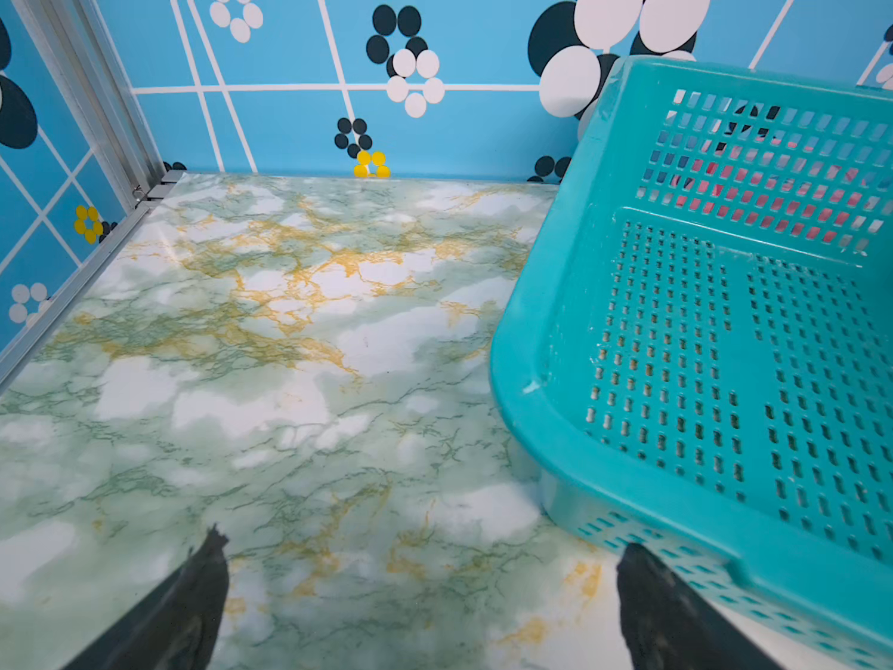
### Where does the teal perforated basket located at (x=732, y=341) sit, left or right, with respect to the gripper?
Right

### How far in the gripper's pointing direction does the teal perforated basket lie beyond the fingertips?
Approximately 0.17 meters

